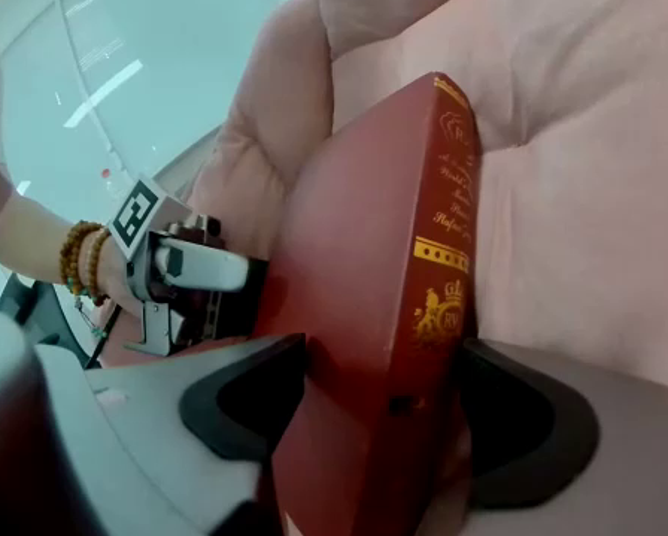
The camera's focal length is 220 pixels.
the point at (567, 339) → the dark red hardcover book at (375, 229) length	8.8 cm
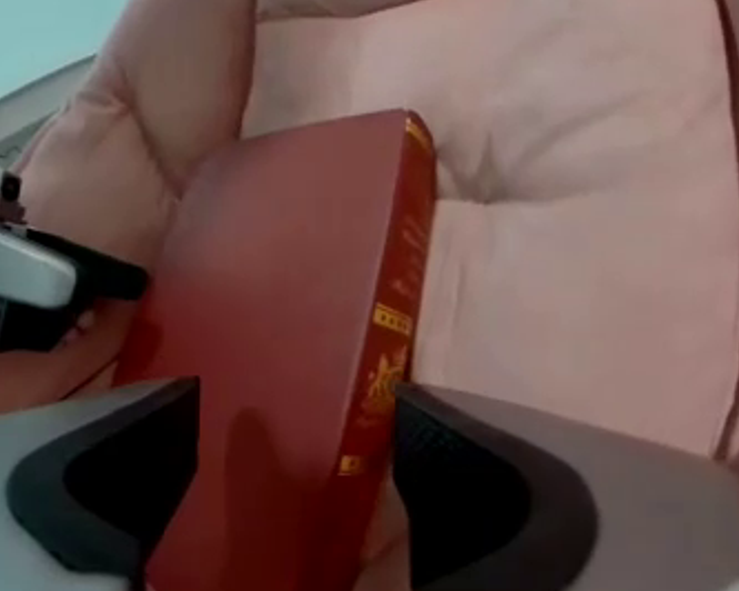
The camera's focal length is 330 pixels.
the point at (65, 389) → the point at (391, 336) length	28.3 cm
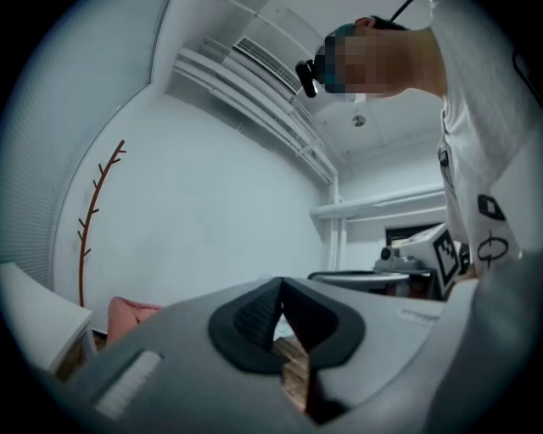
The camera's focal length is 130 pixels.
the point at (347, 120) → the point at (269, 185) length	170.7 cm
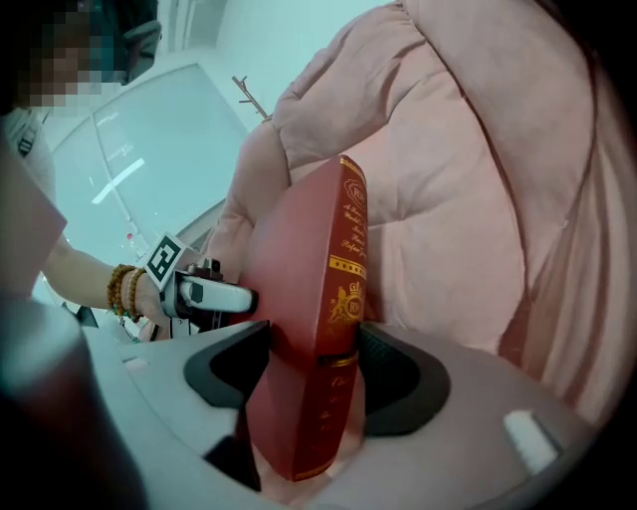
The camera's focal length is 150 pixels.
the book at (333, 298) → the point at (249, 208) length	32.0 cm
